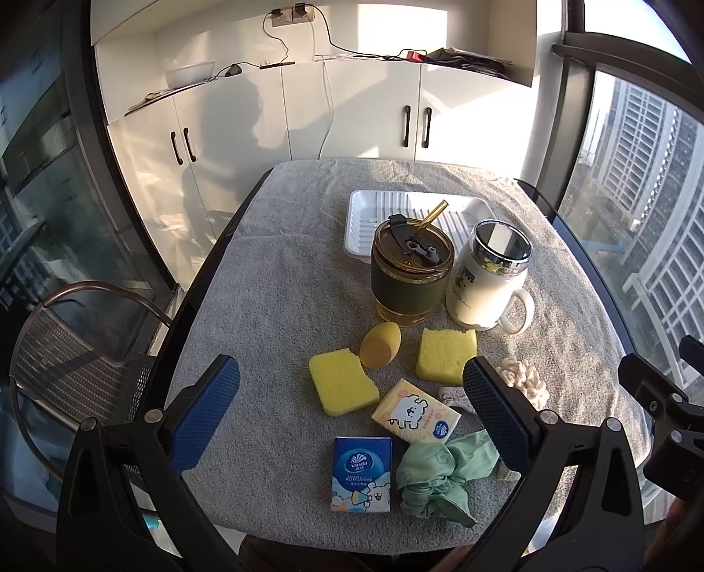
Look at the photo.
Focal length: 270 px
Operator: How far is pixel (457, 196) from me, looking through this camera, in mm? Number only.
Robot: 490
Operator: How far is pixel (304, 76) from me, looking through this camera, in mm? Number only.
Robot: 578
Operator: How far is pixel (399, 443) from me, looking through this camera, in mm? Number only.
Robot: 233
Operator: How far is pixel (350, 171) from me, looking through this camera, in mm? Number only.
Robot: 636
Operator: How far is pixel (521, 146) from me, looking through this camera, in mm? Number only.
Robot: 672
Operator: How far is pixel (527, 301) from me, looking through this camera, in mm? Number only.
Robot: 248
